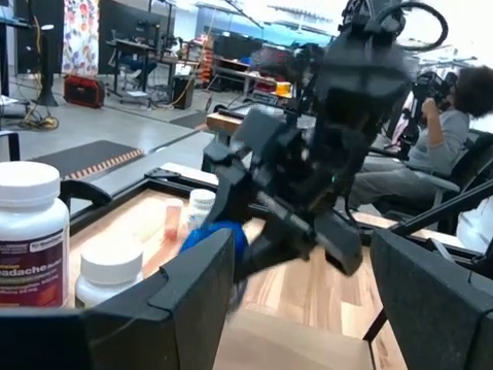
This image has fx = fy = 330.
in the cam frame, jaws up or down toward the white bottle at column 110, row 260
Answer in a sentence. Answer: For the fingers to point right at the white bottle at column 110, row 260, the wrist-cam view says move down.
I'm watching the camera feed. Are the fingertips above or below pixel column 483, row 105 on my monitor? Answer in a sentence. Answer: In the picture, the fingertips are below pixel column 483, row 105.
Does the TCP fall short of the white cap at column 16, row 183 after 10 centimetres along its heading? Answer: Yes.
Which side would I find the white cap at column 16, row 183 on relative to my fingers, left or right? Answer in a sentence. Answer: With respect to the fingers, the white cap at column 16, row 183 is located on the left.
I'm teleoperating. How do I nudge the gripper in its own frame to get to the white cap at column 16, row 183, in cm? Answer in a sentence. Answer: In the end effector's own frame, reaching the white cap at column 16, row 183 takes a move of 20.3 centimetres to the left, 2.5 centimetres down and 13.1 centimetres forward.
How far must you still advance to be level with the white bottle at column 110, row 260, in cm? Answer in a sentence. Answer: The white bottle at column 110, row 260 lies ahead of the gripper tips, along the gripper axis, by 11.2 centimetres.
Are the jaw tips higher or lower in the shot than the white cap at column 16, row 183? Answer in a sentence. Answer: In the shot, the jaw tips appear lower than the white cap at column 16, row 183.
